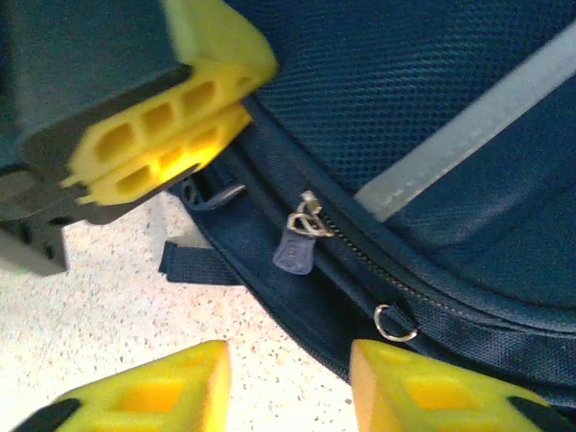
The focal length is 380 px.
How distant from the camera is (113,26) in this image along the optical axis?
7.9 cm

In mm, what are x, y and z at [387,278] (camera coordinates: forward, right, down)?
(111, 30, 18)

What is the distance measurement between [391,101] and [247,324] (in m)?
0.191

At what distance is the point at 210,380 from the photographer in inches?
2.91

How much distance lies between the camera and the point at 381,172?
0.099 meters

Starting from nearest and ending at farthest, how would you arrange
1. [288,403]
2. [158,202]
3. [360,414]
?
[360,414] → [288,403] → [158,202]

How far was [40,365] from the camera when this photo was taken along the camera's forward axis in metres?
0.315

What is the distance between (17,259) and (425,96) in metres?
0.116

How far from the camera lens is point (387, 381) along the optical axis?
69mm

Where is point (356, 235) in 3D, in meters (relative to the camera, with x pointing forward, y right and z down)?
(0.110, 0.020, 0.006)

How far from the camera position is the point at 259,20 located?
115 millimetres

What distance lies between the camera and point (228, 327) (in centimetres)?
25.3

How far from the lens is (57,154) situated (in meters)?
0.075

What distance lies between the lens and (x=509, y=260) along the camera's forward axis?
9.8cm

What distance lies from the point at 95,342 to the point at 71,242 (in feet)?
0.302

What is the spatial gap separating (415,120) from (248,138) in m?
0.064

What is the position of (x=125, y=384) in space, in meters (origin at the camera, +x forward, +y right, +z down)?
(0.069, -0.030, 0.032)

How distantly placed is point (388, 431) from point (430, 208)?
0.055 m

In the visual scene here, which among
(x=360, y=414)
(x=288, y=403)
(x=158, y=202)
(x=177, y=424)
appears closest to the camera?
(x=177, y=424)

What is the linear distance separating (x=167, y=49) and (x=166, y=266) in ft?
0.713

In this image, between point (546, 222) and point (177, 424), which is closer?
point (177, 424)

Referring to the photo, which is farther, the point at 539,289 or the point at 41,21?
the point at 539,289

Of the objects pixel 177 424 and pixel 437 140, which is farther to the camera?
pixel 437 140
